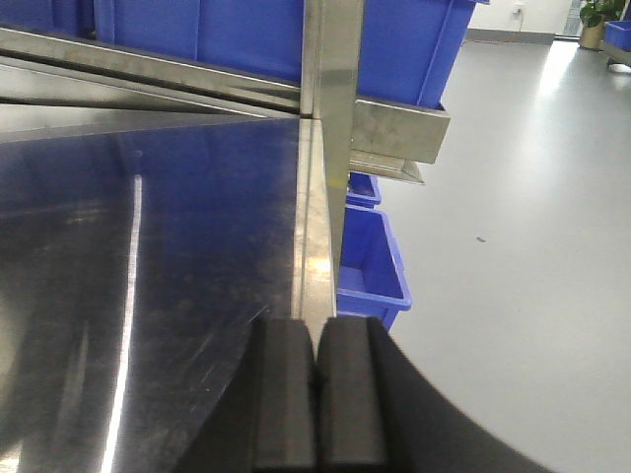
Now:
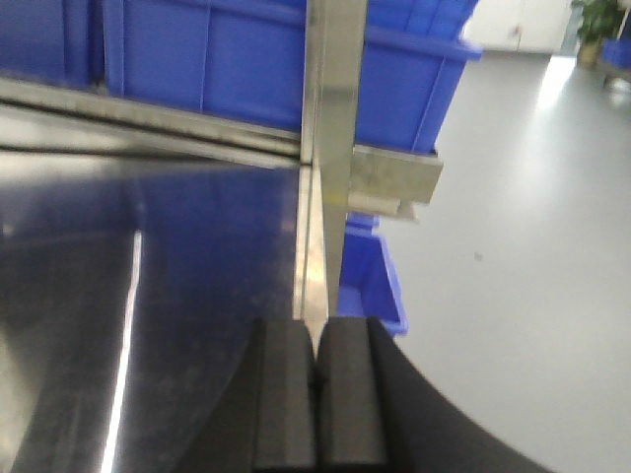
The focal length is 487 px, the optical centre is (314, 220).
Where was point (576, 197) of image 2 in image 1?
[579, 179]
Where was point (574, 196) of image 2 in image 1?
[577, 178]
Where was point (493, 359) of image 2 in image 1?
[496, 337]
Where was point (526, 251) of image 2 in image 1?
[530, 231]
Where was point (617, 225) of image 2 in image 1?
[621, 206]
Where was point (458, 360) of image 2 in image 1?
[461, 338]
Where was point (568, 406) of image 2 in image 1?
[572, 383]
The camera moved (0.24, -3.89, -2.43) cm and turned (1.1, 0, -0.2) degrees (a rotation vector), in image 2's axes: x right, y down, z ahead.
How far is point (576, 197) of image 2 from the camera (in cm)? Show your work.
Match in image 1: (579, 179)
Lens distortion: small
Corrected for the turn = (579, 179) rotated by (-1.1, 0, 0.2) degrees = (579, 189)
Disparity in y = 189 − 197 = -8 px, too small to triangulate
Estimated depth ≈ 247.7 cm
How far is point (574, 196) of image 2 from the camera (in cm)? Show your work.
Match in image 1: (577, 178)
Lens distortion: small
Corrected for the turn = (577, 178) rotated by (-1.1, 0, 0.2) degrees = (577, 188)
Disparity in y = 188 − 196 = -8 px, too small to triangulate
Estimated depth ≈ 248.3 cm
